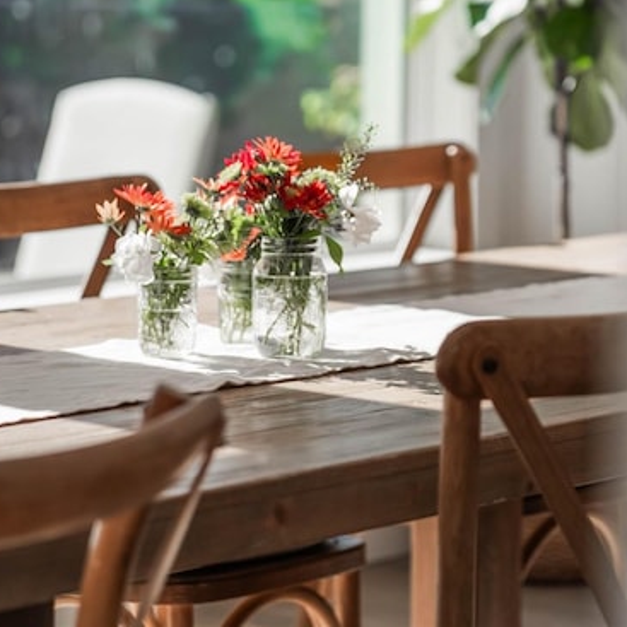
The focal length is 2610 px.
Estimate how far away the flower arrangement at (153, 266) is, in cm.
284.0
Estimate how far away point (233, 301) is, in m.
2.939
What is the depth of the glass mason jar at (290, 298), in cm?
285.2
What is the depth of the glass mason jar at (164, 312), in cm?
286.8
